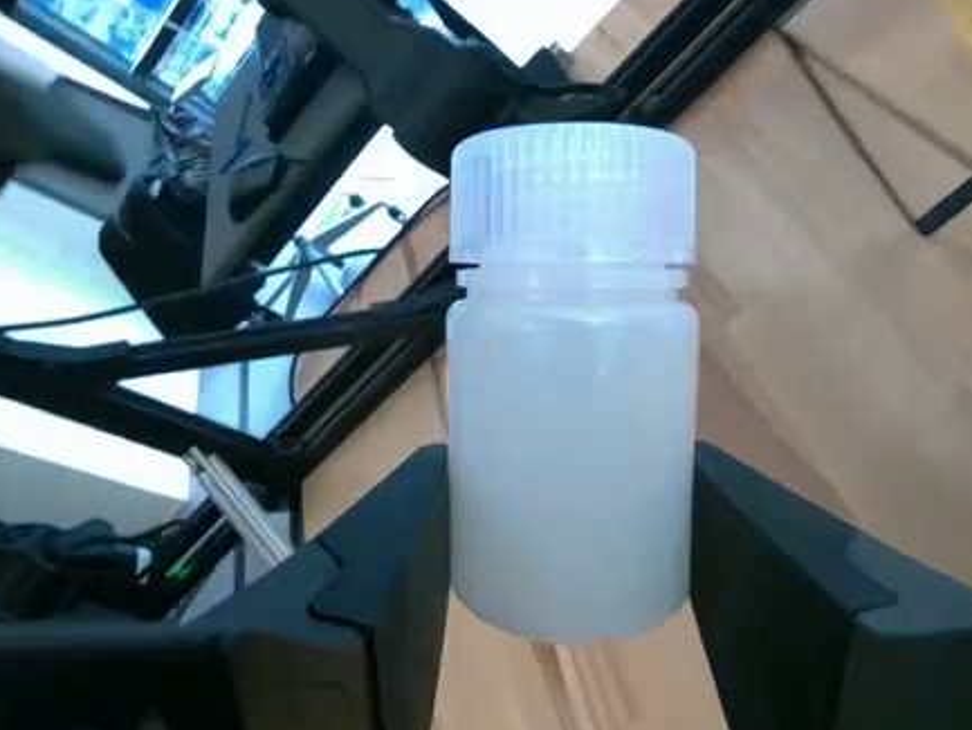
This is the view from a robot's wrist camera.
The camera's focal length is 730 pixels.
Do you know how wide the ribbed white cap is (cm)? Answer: About 1.6 centimetres.
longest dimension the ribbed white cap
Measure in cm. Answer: About 3.1 centimetres.
